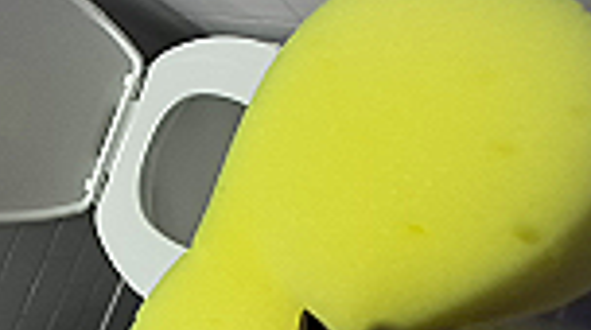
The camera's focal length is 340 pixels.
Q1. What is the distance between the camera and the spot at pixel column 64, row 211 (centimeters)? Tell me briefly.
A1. 53 centimeters or so.

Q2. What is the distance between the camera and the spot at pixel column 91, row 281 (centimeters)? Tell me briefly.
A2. 92 centimeters or so.

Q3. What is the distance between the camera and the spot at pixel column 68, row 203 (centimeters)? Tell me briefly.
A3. 53 centimeters or so.

